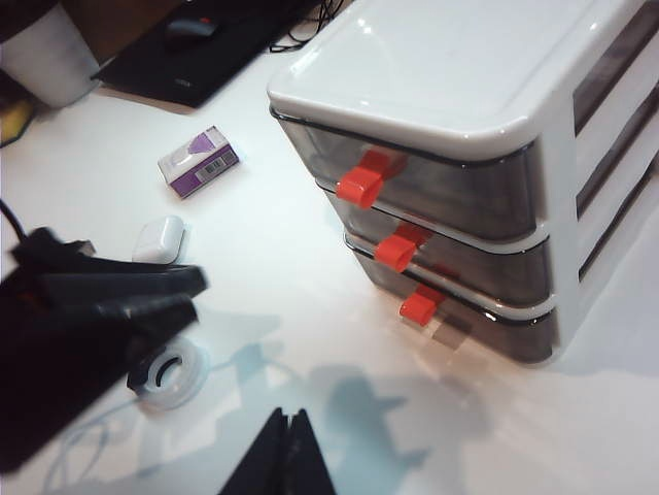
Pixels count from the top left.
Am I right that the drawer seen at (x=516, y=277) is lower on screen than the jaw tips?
no

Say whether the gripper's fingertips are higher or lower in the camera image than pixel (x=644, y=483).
higher

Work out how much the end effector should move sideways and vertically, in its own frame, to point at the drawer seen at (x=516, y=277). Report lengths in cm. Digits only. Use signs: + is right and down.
[8.3, 3.2]

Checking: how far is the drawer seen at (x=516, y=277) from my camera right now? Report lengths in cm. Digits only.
19.7

